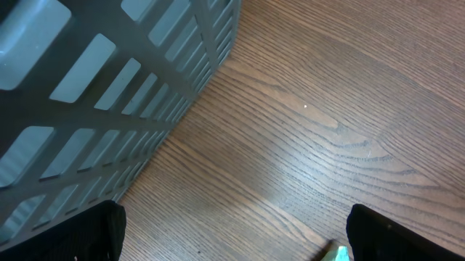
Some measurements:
- With 10 mm more along my pointing direction, would I still be short of the grey slotted basket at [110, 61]?
- yes
- how much left or right till im lined up with the grey slotted basket
No need to be exact.
- left by 52 mm
